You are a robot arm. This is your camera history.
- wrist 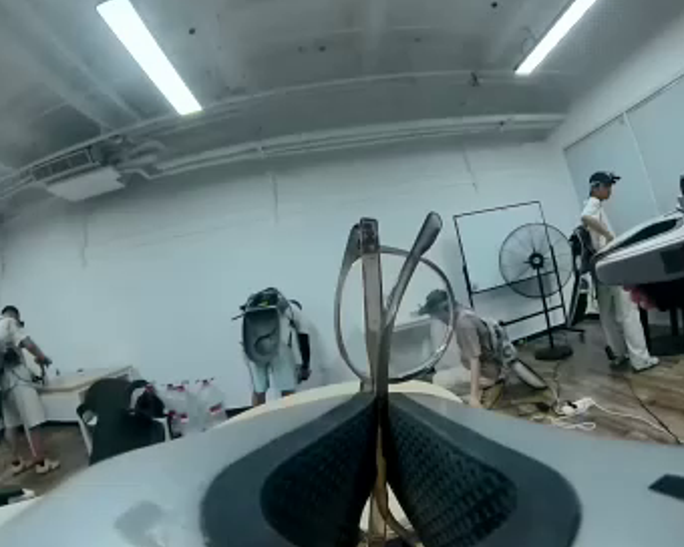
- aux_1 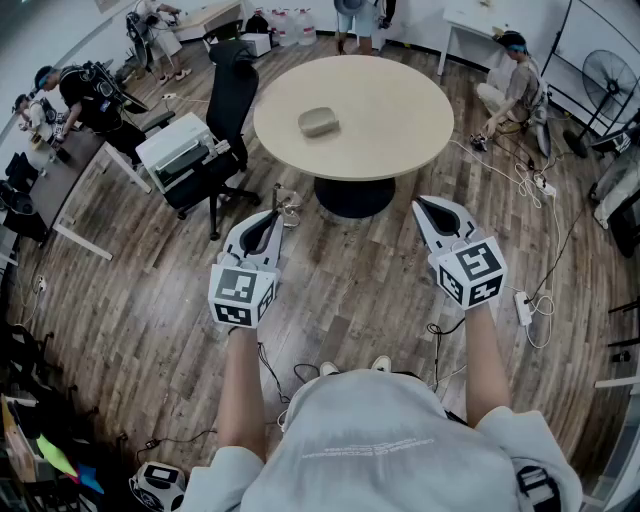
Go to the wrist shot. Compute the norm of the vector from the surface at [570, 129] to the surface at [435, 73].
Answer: 213 cm
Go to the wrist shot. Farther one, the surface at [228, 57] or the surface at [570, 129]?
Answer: the surface at [570, 129]
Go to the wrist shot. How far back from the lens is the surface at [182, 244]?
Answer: 318 cm
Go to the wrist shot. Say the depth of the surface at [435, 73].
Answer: 231 cm
